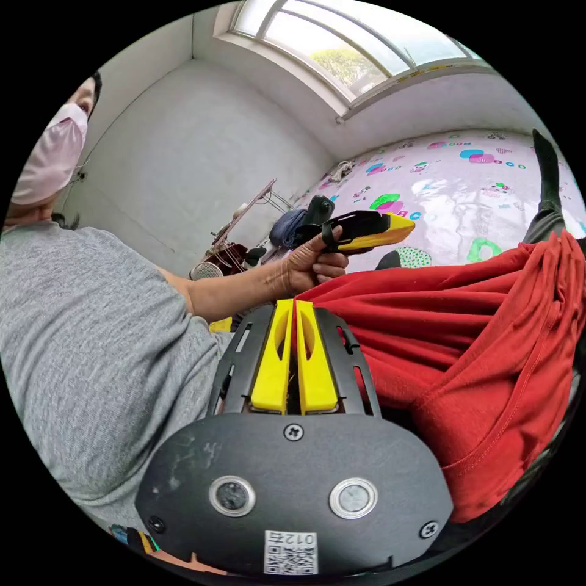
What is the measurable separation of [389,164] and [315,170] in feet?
4.90

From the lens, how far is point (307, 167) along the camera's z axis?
2.17 meters

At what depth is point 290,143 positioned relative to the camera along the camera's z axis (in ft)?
6.30

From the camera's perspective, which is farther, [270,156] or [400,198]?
[270,156]

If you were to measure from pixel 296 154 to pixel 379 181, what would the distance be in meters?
1.69

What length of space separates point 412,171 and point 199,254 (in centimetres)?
246.5

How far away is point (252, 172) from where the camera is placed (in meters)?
1.94

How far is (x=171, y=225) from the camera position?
1.77 meters

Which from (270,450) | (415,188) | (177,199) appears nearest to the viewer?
(270,450)

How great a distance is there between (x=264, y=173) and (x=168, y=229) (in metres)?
1.49

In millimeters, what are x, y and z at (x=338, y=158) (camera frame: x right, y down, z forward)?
(712, -2175, 2095)

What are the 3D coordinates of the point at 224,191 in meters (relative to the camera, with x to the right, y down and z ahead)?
(-0.896, -1.407, 1.905)

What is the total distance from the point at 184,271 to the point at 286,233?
1.60m

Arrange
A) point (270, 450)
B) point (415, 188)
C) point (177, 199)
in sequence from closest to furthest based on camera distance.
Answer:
1. point (270, 450)
2. point (415, 188)
3. point (177, 199)

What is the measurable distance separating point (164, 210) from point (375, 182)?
2.36 metres

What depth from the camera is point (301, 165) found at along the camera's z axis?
83.76 inches

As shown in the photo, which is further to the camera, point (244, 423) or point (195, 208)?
point (195, 208)

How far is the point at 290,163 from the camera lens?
2064mm

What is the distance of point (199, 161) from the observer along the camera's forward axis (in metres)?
1.59

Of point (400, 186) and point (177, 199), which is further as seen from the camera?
point (177, 199)

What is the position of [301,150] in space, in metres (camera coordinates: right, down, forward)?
(0.136, -2.225, 2.020)

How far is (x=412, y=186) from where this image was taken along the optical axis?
75.8cm

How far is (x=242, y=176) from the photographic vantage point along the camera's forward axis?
191.4 cm
